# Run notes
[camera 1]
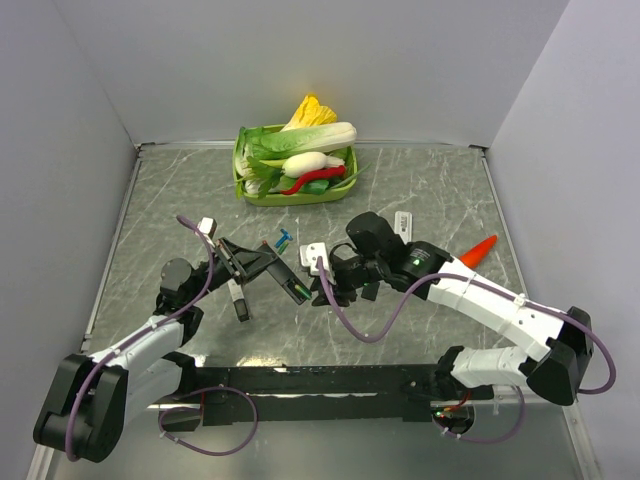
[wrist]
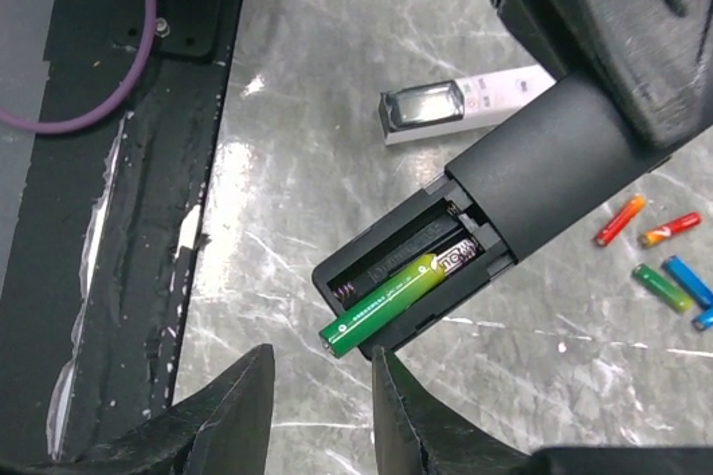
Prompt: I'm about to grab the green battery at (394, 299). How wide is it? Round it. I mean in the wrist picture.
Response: 1 cm or so.

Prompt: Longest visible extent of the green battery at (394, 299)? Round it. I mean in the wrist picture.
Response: It measures roughly 6 cm.

